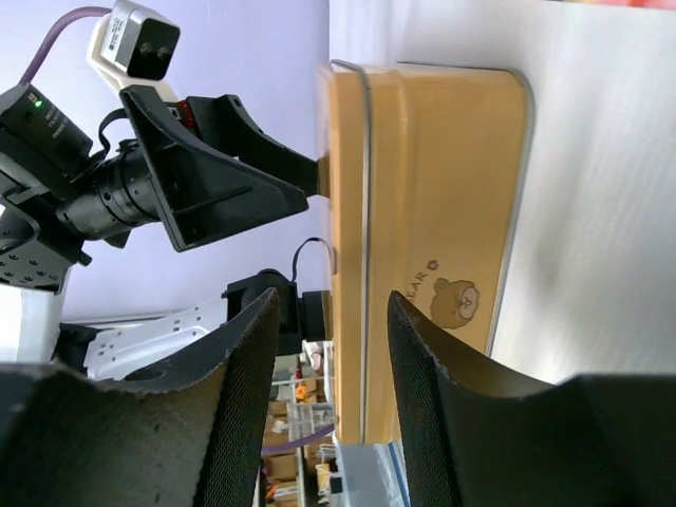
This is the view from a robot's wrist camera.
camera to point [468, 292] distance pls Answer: 17.5 centimetres
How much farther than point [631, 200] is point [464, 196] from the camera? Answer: 5.0 centimetres
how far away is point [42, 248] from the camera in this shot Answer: 31.6 centimetres
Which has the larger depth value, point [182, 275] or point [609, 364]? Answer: point [182, 275]
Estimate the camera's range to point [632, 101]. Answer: 10.3 centimetres
